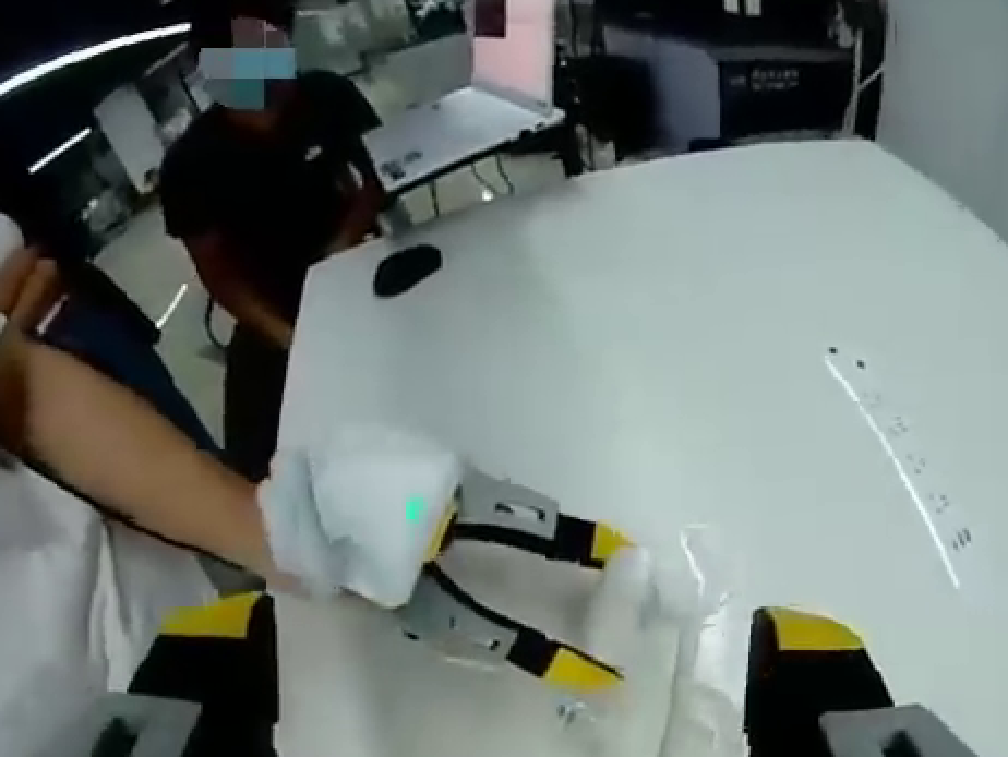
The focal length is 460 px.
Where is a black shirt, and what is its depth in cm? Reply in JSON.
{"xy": [265, 188], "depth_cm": 70.9}
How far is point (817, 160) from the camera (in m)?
0.63
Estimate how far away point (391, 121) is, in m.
0.72
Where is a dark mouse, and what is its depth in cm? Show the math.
Pixel: (404, 269)
Edge pixels: (373, 290), (435, 249)
Apparent size = sqrt((435 - 373)^2 + (290 - 249)^2) = 74 px
True size: about 10.0 cm
Distance = focal length * true size / apparent size = 460 * 10.0 / 74 = 62.2 cm
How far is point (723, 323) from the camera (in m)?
0.43
